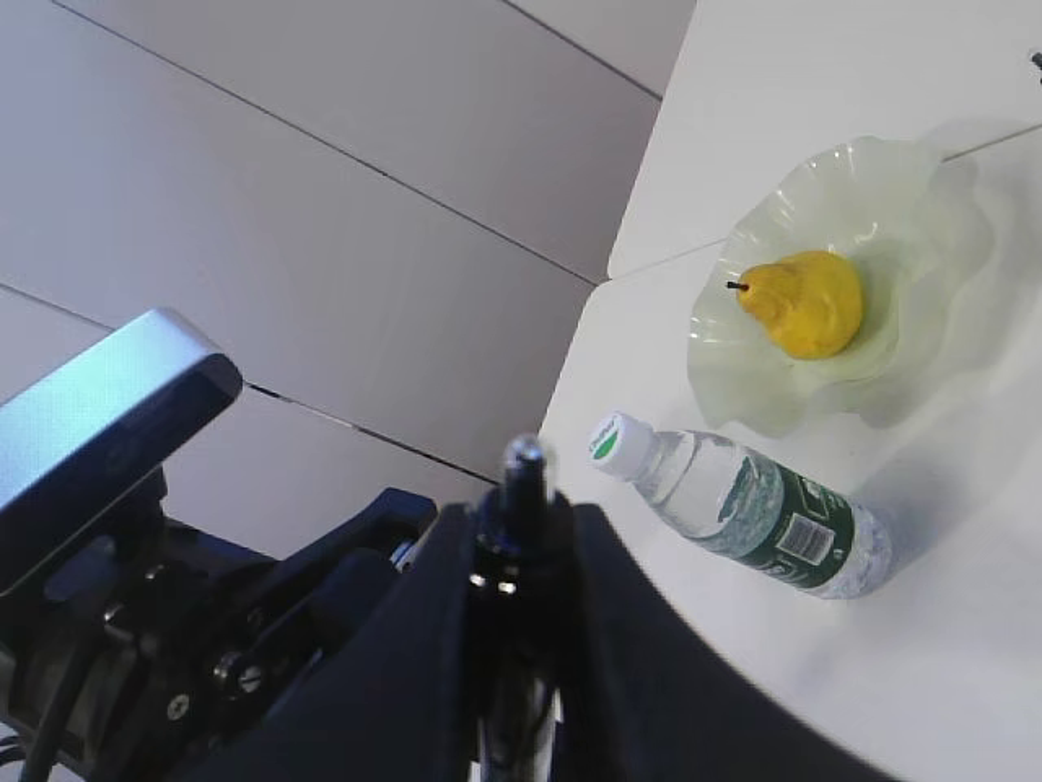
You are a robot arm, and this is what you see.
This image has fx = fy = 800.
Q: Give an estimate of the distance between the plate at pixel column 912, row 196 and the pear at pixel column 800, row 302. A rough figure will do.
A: That's roughly 10 centimeters.
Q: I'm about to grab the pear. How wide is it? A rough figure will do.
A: About 7 centimeters.
